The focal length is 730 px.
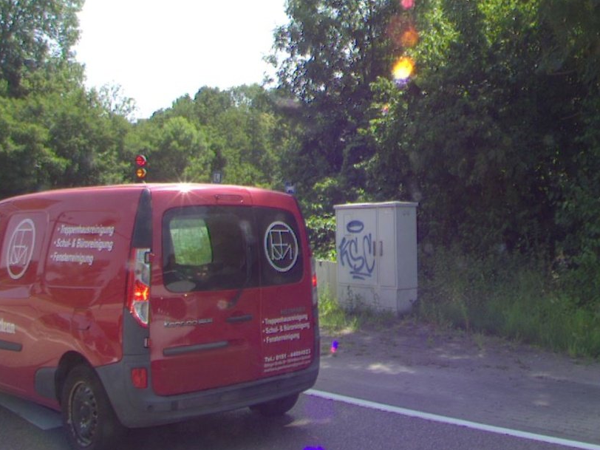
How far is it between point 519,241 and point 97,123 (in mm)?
49970

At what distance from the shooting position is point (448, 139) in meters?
12.3

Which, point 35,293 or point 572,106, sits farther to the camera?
point 572,106

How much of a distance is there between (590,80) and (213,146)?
63480 mm

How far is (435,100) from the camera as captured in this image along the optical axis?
12.8 meters

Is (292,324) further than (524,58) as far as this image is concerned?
No

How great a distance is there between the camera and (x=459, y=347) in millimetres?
8713

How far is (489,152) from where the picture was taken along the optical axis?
474 inches

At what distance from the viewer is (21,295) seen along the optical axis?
5.49 metres

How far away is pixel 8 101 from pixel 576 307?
5264cm

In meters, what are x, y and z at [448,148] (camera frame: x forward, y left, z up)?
(11.95, -2.48, 1.23)

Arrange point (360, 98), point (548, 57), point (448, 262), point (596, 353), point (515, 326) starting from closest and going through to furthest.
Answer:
point (596, 353) → point (515, 326) → point (448, 262) → point (548, 57) → point (360, 98)

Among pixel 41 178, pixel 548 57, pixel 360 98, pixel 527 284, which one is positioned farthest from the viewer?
pixel 41 178

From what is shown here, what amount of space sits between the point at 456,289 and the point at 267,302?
6542mm

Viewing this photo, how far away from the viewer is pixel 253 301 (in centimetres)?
503

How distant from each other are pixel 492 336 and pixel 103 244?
586cm

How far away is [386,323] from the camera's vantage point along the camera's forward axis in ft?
33.3

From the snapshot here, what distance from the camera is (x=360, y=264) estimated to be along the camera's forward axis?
11.1 metres

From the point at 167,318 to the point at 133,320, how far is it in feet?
0.72

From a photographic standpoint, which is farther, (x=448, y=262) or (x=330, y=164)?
(x=330, y=164)

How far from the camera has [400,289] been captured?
1052 cm

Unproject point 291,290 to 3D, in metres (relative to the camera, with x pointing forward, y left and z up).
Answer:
(5.29, 0.05, -0.45)

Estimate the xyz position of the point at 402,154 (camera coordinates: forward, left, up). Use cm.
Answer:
(1493, -214, 141)
